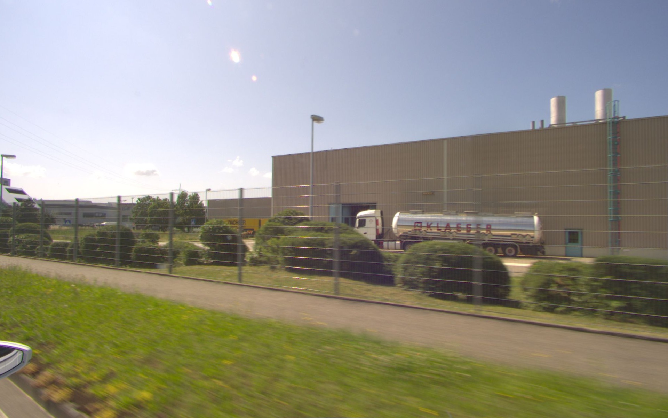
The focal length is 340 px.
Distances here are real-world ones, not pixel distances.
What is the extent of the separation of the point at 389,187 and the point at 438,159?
5.37 m

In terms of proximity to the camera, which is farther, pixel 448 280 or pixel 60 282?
pixel 448 280

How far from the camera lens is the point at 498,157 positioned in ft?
98.7

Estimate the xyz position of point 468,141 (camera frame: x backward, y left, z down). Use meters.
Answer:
(-31.27, -12.29, -6.52)

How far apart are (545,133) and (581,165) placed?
3710mm

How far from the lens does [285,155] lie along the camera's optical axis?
133 feet

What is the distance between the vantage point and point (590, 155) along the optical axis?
27054mm

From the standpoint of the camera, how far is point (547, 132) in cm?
2845

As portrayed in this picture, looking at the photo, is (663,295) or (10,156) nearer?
(663,295)

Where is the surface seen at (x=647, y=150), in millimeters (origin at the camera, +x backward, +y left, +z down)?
(-25505, -23368, -4678)

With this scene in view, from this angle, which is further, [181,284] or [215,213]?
[215,213]

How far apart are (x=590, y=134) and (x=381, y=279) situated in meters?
26.7

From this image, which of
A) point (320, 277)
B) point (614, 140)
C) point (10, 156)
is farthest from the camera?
point (10, 156)

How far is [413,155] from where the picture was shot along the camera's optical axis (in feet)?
110

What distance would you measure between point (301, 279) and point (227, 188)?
330cm

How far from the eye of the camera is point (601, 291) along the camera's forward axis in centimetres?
705

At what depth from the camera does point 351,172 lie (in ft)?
120

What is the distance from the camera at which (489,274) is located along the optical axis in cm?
870

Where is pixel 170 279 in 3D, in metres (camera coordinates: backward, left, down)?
(-8.25, 3.96, 1.49)

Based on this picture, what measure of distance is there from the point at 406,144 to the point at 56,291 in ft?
103

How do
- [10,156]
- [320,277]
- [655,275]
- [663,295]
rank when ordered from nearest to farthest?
[663,295], [655,275], [320,277], [10,156]

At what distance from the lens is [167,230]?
9126 millimetres

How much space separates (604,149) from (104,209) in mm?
32844
